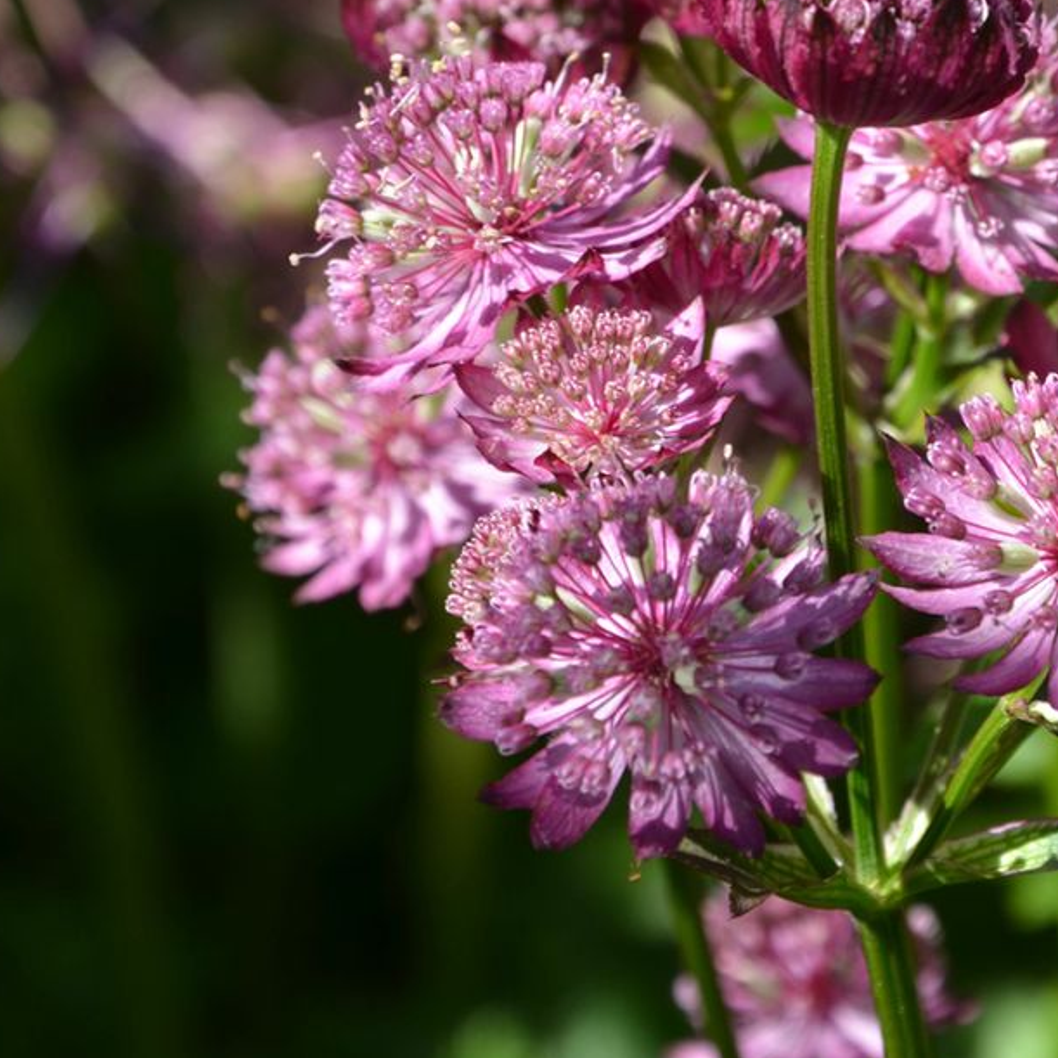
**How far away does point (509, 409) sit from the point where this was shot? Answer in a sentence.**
The distance between the lens and point (509, 409) is 25.4 cm.

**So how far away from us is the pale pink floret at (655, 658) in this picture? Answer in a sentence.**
The distance from the camera to the pale pink floret at (655, 658) is 24.6 cm.

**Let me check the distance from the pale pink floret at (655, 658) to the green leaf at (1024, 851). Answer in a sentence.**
The distance separating the pale pink floret at (655, 658) and the green leaf at (1024, 851) is roughly 3.0 cm.

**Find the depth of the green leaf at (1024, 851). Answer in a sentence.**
The camera is separated from the green leaf at (1024, 851) by 24.9 cm.

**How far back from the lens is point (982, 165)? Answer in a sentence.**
From the lens, point (982, 165) is about 27.1 cm away.

